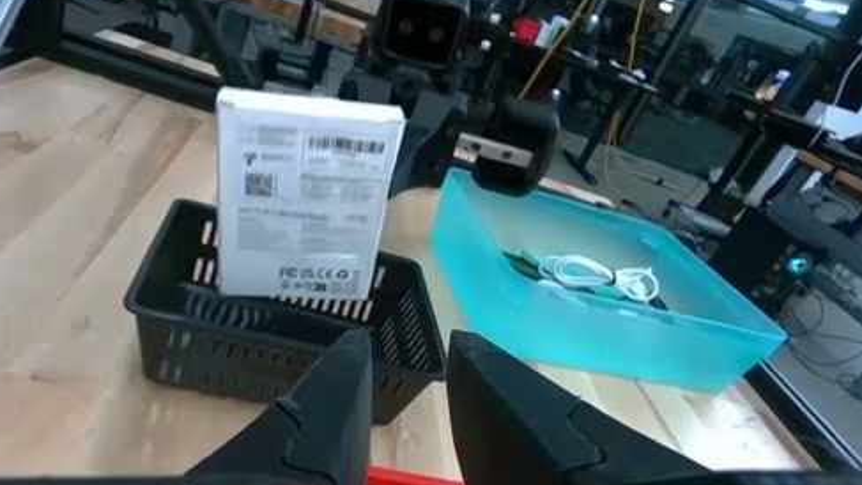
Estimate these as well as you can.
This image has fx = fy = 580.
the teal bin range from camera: 0.431 metres
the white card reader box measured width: 0.083 metres
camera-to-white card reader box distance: 0.268 metres
